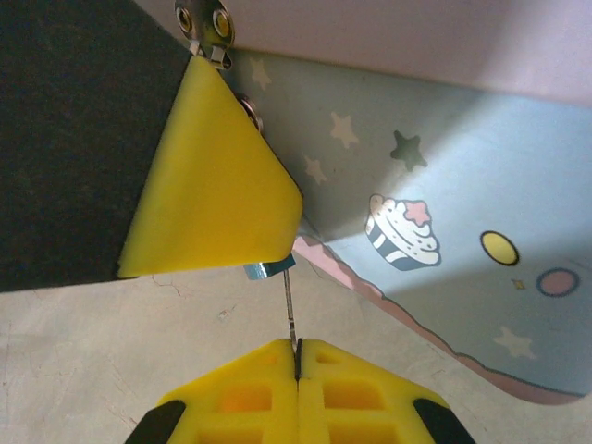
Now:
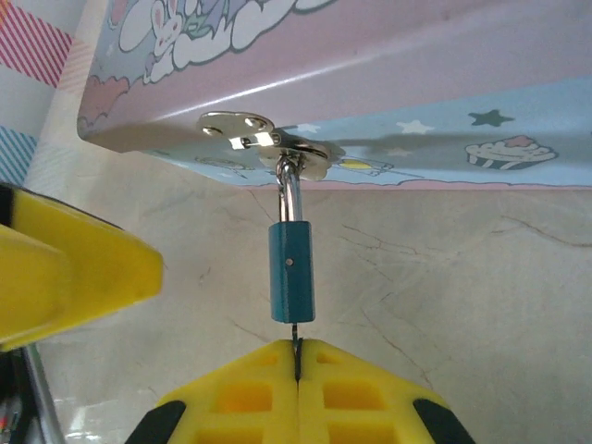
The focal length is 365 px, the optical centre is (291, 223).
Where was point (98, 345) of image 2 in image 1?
[66, 359]
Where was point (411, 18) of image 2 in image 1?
out of view
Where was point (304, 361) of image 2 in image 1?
on the gripper
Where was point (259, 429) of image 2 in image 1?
on the gripper
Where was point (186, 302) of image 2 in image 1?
[197, 335]
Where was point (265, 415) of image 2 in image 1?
on the gripper
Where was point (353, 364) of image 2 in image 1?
on the gripper
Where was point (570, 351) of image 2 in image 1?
out of view
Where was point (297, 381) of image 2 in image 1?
on the gripper
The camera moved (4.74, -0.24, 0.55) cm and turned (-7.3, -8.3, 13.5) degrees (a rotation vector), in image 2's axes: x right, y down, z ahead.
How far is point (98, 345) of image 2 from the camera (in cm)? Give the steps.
Same point in image 1: (66, 359)
Lens distortion: small
Corrected for the turn = (66, 359) rotated by (7.3, 8.3, -13.5) degrees = (169, 339)
Parallax in x = 169 − 98 = 71 px
Pixels from centre = 169 − 291 = -122 px
Depth = (focal length × move right − pixels from centre × move ahead) / parallax = (365 × 4.74 − (-122) × 0.55) / 71 = (1730.1 − (-67.1)) / 71 = 1797.2 / 71 = 25.3 cm
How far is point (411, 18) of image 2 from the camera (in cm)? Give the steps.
Same point in image 1: out of view, so can't triangulate
Estimated depth ≈ 4.6 cm
